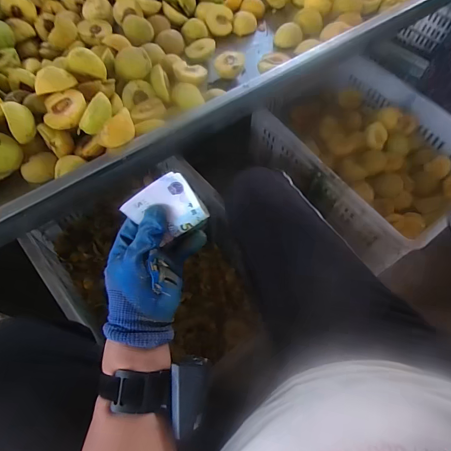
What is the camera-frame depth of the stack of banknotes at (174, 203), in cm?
32.0
